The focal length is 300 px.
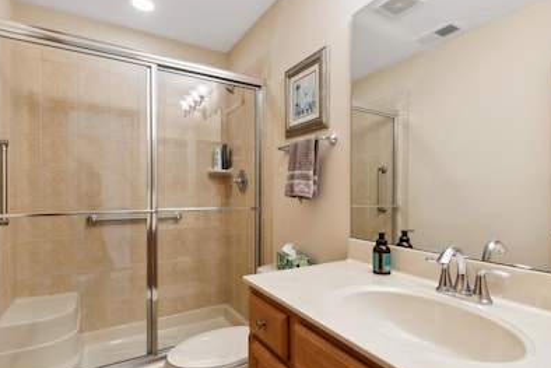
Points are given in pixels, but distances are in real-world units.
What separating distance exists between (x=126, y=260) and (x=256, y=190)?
1.04 m

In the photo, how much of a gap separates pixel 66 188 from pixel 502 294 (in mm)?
2315

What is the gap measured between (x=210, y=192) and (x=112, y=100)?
36.6 inches

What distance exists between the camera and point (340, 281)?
1056 millimetres

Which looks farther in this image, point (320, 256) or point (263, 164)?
point (263, 164)

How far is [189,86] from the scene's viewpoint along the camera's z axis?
7.34 ft

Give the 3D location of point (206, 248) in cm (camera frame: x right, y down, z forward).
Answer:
(-55, 52, 244)

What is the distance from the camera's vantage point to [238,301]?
7.62ft

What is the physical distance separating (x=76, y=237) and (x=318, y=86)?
1829 millimetres

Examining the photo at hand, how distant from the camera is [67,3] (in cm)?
198

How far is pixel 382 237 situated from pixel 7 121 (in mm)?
2042

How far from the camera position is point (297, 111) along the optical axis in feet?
5.67

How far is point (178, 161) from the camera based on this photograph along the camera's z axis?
7.66 ft

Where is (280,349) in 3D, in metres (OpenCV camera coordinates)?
(0.02, 0.49, 0.88)

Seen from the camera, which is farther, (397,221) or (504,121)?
(397,221)

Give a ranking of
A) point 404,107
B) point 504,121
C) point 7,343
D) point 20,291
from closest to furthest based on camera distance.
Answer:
point 504,121 → point 404,107 → point 7,343 → point 20,291

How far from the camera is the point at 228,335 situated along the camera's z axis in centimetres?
153

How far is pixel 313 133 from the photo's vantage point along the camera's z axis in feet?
5.33

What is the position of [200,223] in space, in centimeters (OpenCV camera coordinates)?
(-59, 31, 240)

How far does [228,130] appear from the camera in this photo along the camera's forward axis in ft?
7.98

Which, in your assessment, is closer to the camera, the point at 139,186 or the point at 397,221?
the point at 397,221

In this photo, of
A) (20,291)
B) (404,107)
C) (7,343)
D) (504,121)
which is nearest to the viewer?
(504,121)

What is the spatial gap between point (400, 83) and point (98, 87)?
192 centimetres
